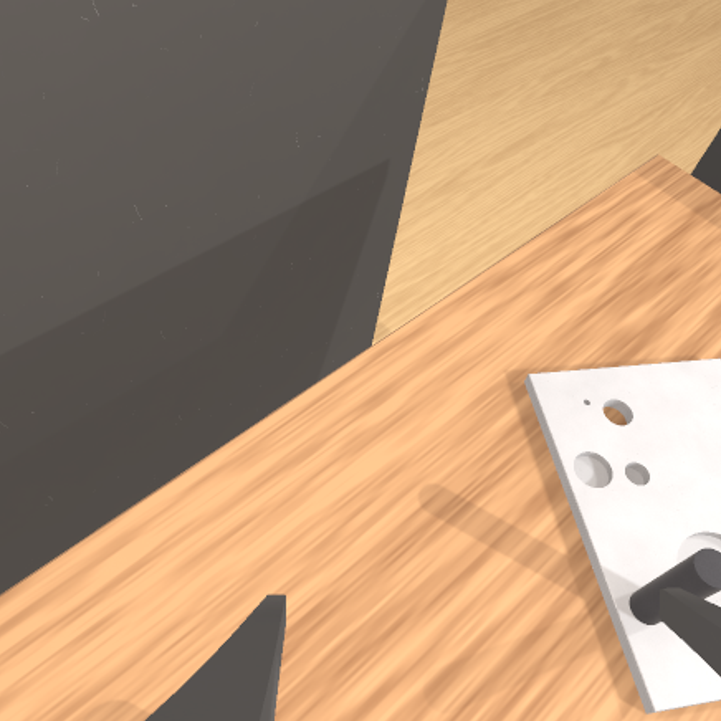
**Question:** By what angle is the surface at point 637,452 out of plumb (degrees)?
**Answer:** 90

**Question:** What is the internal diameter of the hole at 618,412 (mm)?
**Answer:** 20

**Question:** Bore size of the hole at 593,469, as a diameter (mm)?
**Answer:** 25

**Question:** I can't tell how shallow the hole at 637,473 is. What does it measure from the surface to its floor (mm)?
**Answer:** 8

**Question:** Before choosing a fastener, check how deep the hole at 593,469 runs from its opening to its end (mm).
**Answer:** 6

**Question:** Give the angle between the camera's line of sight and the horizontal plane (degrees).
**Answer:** 54

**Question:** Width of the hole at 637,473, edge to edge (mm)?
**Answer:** 16

